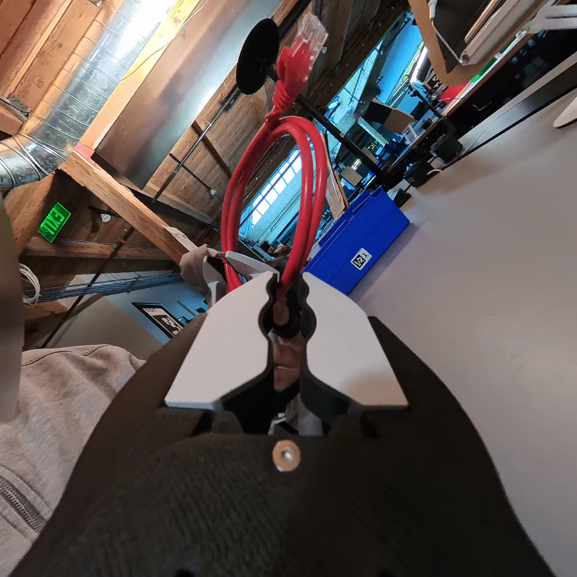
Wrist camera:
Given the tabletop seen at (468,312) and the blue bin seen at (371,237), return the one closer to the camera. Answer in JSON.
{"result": "tabletop"}
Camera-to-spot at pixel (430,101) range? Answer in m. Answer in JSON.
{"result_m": 1.89}
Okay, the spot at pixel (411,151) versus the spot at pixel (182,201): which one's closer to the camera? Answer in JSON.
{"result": "spot at pixel (411,151)"}
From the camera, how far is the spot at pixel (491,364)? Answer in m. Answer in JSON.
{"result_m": 0.16}
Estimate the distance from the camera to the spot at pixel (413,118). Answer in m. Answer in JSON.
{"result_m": 2.34}
